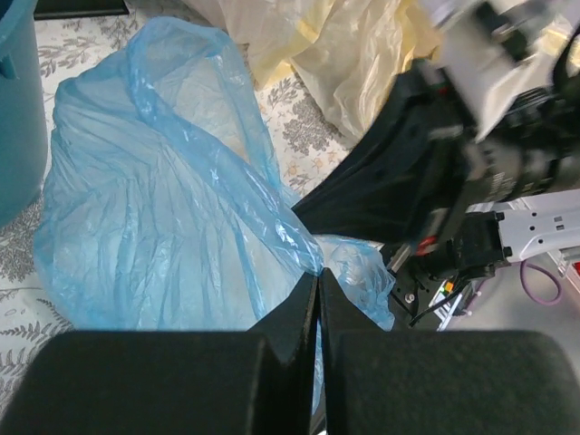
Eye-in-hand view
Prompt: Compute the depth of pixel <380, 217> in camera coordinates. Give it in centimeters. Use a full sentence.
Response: Measured from the camera, pixel <380, 217> is 23.3 centimetres away.

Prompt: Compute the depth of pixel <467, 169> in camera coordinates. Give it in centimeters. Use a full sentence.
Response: The estimated depth of pixel <467, 169> from the camera is 18.2 centimetres.

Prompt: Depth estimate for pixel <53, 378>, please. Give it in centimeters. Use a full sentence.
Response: Relative to the camera, pixel <53, 378> sits at a depth of 3.3 centimetres.

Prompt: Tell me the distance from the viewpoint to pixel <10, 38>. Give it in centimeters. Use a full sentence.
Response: From the viewpoint of this photo, pixel <10, 38> is 20.1 centimetres away.

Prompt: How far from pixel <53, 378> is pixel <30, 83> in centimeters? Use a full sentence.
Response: The straight-line distance between pixel <30, 83> and pixel <53, 378> is 29.5 centimetres.

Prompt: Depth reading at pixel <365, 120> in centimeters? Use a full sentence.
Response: Pixel <365, 120> sits 55.8 centimetres from the camera.

